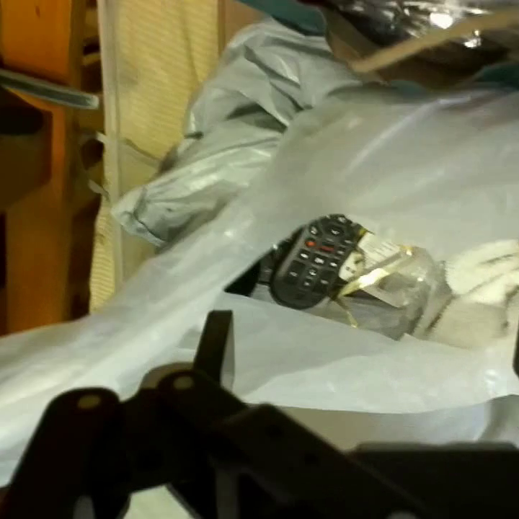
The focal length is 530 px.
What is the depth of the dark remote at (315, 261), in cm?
40.6
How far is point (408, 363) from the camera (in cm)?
34.5
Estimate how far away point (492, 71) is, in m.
0.28
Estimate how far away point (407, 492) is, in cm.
8.3
